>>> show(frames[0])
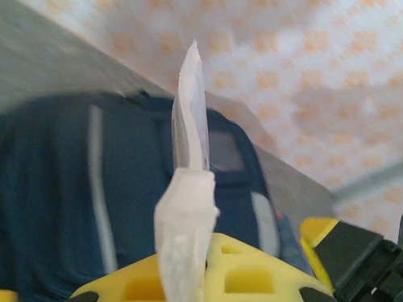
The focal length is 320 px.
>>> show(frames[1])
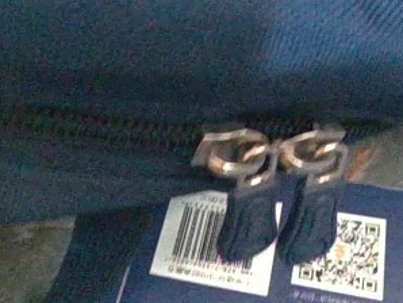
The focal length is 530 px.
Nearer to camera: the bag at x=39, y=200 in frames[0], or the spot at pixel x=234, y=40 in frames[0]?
The bag at x=39, y=200 in frames[0]

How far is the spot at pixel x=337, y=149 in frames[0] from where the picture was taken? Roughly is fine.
About 85 cm

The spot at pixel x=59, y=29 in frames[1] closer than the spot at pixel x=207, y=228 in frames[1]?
Yes

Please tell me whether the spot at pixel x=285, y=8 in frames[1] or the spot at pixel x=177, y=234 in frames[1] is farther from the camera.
The spot at pixel x=177, y=234 in frames[1]

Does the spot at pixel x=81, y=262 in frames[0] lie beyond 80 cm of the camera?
No

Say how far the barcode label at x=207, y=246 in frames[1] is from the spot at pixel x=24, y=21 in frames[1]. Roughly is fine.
About 9 cm

